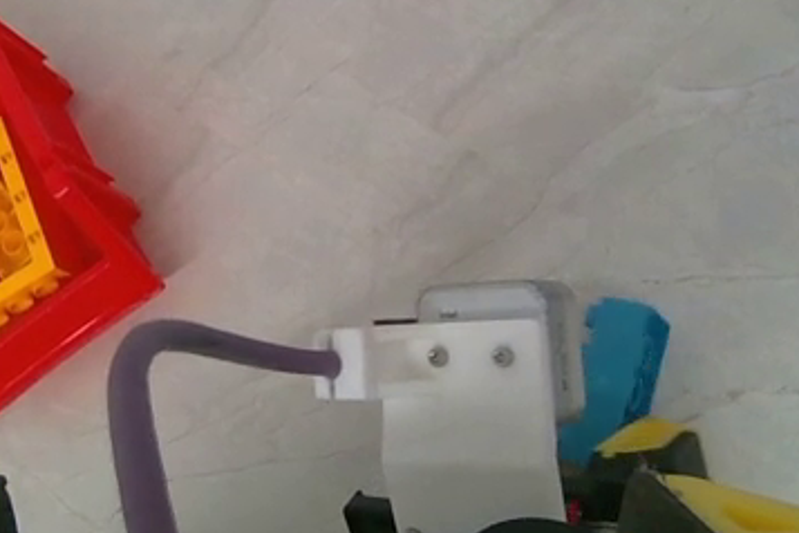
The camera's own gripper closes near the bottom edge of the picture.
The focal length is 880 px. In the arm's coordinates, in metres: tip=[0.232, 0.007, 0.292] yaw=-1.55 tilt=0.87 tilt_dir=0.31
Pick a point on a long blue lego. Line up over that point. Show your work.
Long blue lego: pixel (627, 346)
Going straight down, the gripper lands at: (446, 527)
Error right in the picture ≈ 0.039 m
Error up in the picture ≈ 0.063 m
Picture right, in the arm's axes = (cos(yaw), sin(yaw)) = (cos(-1.55), sin(-1.55)) = (0.021, -1.000)
Picture up, in the arm's axes = (-sin(yaw), cos(yaw)) = (1.000, 0.021)
Move = error right · picture right + error up · picture up = 0.039 · (0.021, -1.000) + 0.063 · (1.000, 0.021) = (0.064, -0.038) m
Target = tip + move = (0.232, 0.007) + (0.064, -0.038) = (0.296, -0.031) m
Length of the move = √(0.064² + (-0.038)²) = 0.074 m
Already lined up (within 0.02 m)? 0.074 ≥ 0.02, so no
